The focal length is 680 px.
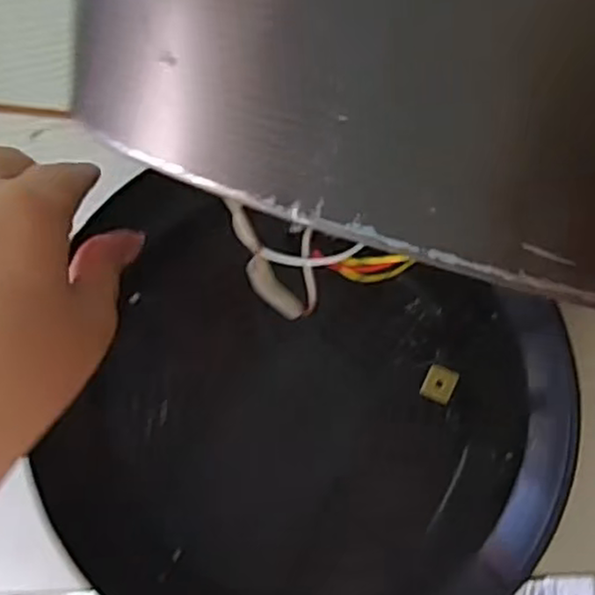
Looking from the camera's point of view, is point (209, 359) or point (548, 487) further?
point (209, 359)

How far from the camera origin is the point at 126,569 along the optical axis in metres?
0.328

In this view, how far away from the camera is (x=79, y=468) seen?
33.8 centimetres

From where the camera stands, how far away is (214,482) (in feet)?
1.129

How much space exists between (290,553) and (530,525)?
0.122 metres

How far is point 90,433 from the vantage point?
34.3 cm

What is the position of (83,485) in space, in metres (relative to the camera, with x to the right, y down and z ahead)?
(-0.106, 0.096, 0.337)

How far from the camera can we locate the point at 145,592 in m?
0.326

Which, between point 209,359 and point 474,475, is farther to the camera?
point 209,359

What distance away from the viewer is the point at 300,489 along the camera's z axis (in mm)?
342

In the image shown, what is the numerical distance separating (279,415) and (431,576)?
4.45 inches

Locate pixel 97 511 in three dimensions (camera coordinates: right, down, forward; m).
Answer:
(-0.099, 0.108, 0.335)

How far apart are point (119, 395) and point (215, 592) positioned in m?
0.111

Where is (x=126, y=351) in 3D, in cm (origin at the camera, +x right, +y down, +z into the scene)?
(-8.6, 3.0, 35.2)

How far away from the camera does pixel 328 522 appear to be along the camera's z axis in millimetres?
337

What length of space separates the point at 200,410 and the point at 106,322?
0.369 ft

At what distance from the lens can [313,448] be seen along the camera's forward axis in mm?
344

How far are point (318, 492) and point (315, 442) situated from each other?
0.086 ft

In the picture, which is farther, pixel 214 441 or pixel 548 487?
pixel 214 441

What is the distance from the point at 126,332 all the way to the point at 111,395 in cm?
3.3

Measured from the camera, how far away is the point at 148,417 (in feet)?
1.147
